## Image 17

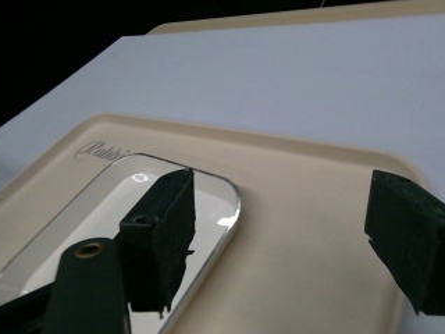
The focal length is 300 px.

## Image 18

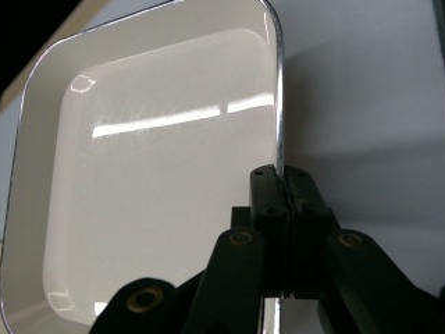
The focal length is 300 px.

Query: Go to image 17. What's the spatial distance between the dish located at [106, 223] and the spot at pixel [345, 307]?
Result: About 19.8 cm.
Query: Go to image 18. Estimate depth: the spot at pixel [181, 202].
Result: Close to 17.0 cm.
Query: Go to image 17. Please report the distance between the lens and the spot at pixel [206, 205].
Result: The spot at pixel [206, 205] sits about 23.3 cm away.
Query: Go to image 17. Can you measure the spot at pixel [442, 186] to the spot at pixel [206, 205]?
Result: The distance is about 16.0 cm.
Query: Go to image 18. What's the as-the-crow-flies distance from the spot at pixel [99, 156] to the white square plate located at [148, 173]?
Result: Somewhere around 4.8 cm.
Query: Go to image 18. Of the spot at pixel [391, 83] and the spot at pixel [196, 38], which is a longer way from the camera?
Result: The spot at pixel [196, 38] sits farther back.
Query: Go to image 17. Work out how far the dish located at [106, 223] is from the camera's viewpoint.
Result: Estimated at 26.3 cm.
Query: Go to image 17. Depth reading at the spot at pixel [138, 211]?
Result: Maybe 7.7 cm.
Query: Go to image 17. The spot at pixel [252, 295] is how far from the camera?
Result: 17.2 cm from the camera.
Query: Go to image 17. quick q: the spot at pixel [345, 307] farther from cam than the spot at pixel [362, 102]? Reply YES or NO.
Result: NO
